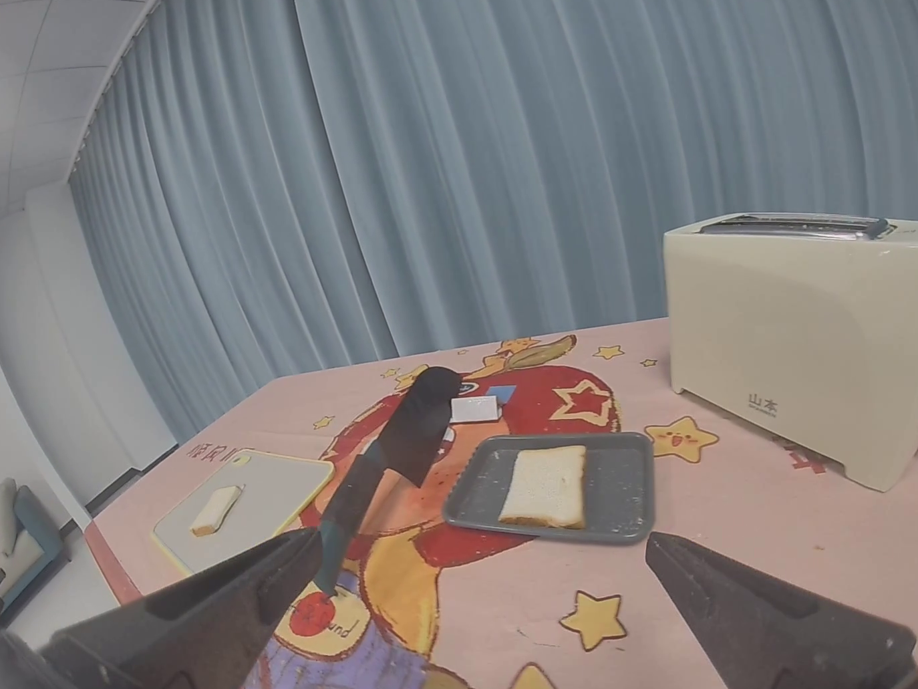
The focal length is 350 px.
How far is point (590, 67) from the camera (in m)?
0.729
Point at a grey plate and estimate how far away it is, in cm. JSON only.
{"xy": [618, 499], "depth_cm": 23.0}
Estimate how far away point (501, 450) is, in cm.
32.5
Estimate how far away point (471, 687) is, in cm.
14.6
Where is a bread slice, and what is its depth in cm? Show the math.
Position in the image: (547, 488)
Opposite edges: (509, 485), (582, 486)
Size in the image = sqrt((582 - 509)**2 + (486 - 485)**2) = 73 px
Actual size ~ 5.7 cm
Depth = focal length * actual size / size in the image = 350 * 5.7 / 73 = 27.3 cm
